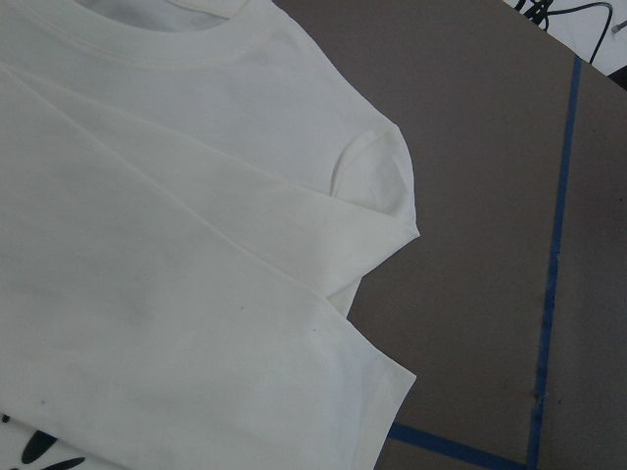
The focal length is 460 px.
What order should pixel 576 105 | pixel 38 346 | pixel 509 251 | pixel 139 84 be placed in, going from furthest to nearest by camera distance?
pixel 576 105, pixel 509 251, pixel 139 84, pixel 38 346

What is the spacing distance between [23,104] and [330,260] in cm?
19.4

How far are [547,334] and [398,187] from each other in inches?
6.52

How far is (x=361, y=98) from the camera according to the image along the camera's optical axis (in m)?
0.336

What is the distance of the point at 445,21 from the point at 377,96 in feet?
0.377

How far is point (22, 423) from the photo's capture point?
206 millimetres

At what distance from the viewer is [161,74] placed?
27.8 cm

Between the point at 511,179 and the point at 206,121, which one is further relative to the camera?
the point at 511,179

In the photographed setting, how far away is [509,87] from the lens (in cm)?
40.5

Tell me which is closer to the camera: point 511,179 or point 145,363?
point 145,363

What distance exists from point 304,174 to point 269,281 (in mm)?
76

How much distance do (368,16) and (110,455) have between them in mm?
342

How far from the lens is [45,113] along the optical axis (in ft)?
0.806

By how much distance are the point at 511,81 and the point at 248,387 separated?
1.135 ft

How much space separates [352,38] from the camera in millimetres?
345

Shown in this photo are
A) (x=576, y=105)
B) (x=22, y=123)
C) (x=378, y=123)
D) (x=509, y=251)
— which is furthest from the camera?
(x=576, y=105)

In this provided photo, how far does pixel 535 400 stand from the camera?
334 millimetres

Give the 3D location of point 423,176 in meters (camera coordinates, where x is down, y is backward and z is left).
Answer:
(-0.046, -0.342, -0.082)

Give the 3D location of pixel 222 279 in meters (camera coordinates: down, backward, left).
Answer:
(0.024, -0.262, 0.052)

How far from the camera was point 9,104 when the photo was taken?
239 millimetres

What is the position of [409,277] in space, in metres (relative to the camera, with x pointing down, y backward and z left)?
(0.028, -0.315, -0.066)

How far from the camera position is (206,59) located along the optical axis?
29.2 centimetres

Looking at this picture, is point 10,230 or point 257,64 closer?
point 10,230
